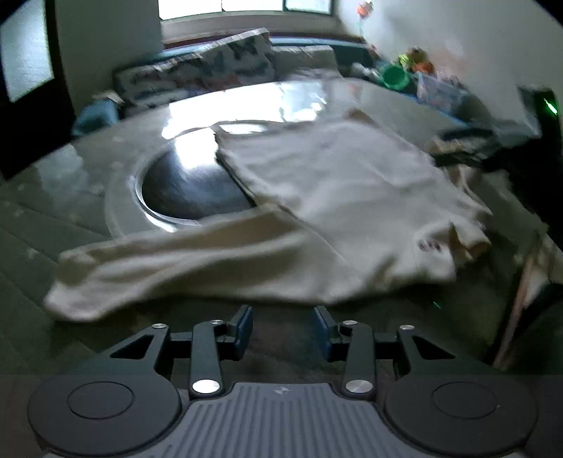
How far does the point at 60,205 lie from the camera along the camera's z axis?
0.265 metres

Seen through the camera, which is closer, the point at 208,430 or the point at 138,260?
the point at 208,430

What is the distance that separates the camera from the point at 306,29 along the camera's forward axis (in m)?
2.076

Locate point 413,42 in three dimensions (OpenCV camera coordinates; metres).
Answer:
(1.154, -1.807, 1.554)

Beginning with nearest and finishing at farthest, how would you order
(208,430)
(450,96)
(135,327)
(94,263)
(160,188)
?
(208,430) < (135,327) < (94,263) < (160,188) < (450,96)

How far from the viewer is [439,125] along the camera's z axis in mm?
462

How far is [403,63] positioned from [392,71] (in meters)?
0.193

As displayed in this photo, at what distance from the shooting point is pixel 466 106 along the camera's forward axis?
1.425 meters

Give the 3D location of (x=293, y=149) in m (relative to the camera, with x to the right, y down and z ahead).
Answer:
(0.015, -0.129, 0.330)

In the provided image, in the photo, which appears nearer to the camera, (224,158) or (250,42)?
(224,158)

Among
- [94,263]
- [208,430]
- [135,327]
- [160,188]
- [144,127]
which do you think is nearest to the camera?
[208,430]

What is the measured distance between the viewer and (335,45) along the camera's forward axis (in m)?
1.740

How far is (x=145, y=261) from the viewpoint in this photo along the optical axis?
8.02 inches

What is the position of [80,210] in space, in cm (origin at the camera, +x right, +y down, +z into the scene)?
(-25.7, -4.7, 25.7)

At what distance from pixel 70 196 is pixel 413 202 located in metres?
0.445

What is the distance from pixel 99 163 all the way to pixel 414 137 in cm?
54.0

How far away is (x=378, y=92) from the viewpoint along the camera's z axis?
0.599m

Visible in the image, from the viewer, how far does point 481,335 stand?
0.159 metres

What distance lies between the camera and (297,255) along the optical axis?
205 mm

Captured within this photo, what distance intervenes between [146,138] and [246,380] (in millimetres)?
408

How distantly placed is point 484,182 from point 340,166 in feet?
0.826

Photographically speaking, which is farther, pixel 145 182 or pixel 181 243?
pixel 145 182

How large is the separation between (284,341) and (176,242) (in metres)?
0.126
